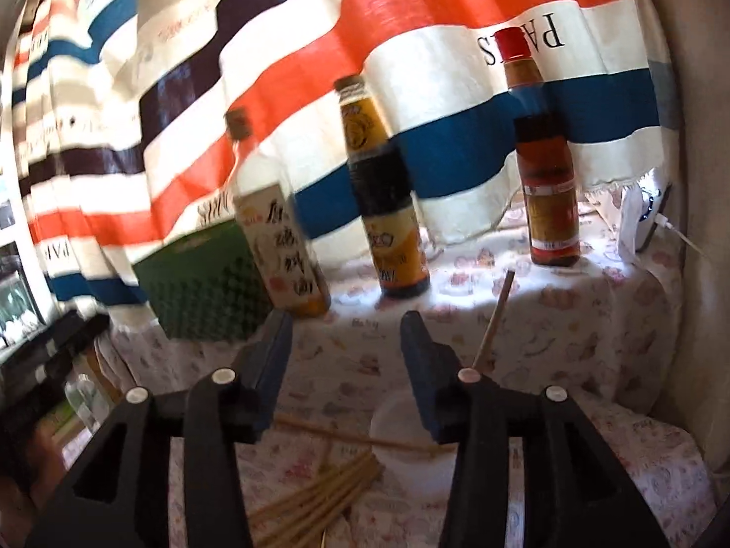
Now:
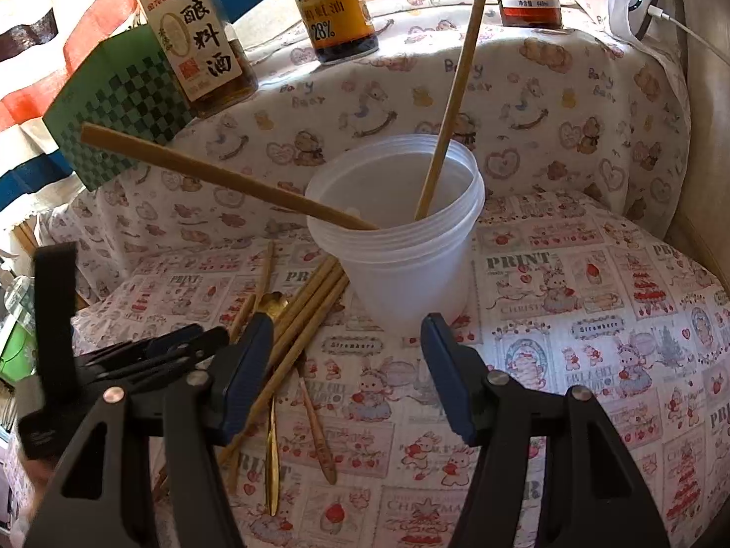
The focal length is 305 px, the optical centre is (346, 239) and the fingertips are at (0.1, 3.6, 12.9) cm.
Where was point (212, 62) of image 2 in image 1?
[297, 283]
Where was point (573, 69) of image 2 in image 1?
[580, 304]
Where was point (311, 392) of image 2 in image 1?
[353, 532]
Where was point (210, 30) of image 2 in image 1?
[297, 257]
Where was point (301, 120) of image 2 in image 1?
[367, 348]
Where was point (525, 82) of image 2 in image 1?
[540, 322]
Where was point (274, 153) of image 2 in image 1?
[342, 363]
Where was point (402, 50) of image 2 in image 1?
[448, 298]
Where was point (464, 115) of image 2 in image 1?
[489, 350]
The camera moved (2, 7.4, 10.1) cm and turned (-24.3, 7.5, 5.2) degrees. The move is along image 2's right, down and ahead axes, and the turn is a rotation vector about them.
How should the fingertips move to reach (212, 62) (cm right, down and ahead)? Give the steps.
Match in image 1: (297, 283)
Lens distortion: too large to triangulate
Depth ~ 22.0 cm
Right of the camera ~ -12.1 cm
Down from the camera ~ -15.9 cm
From the fingertips = (right, down, depth) - fingertips = (-12.1, -15.9, 22.0) - (0.1, 3.6, 12.9) = (-12.2, -19.5, 9.1) cm
Between the fingers? no
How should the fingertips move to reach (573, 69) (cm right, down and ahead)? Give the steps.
Match in image 1: (580, 304)
Lens distortion: too large to triangulate
Depth ~ 16.4 cm
Right of the camera ~ 18.2 cm
Down from the camera ~ -13.7 cm
From the fingertips = (right, down, depth) - fingertips = (18.2, -13.7, 16.4) - (0.1, 3.6, 12.9) = (18.1, -17.3, 3.5) cm
Between the fingers? no
